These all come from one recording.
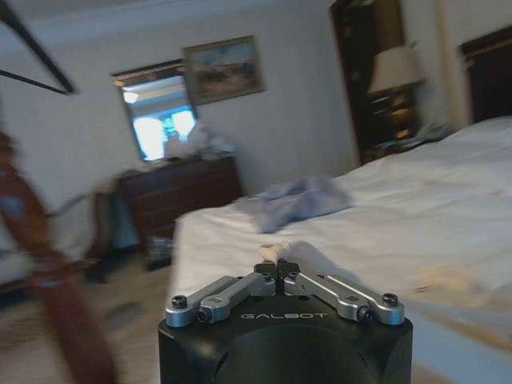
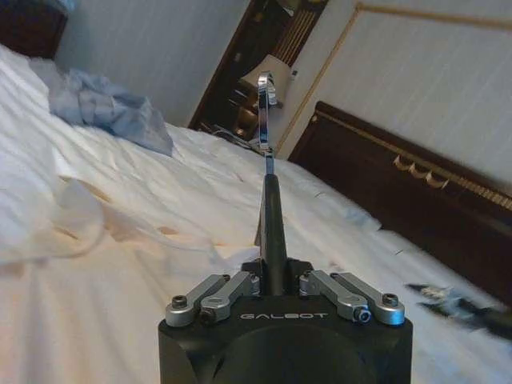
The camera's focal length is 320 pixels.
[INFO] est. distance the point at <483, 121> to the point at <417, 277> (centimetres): 119
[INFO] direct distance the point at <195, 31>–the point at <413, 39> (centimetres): 226
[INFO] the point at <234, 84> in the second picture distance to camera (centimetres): 367
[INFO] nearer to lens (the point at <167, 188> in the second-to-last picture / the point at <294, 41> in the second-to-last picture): point at <167, 188> in the second-to-last picture
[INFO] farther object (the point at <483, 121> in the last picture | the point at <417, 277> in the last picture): point at <483, 121> in the last picture
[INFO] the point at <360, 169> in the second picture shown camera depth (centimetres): 215
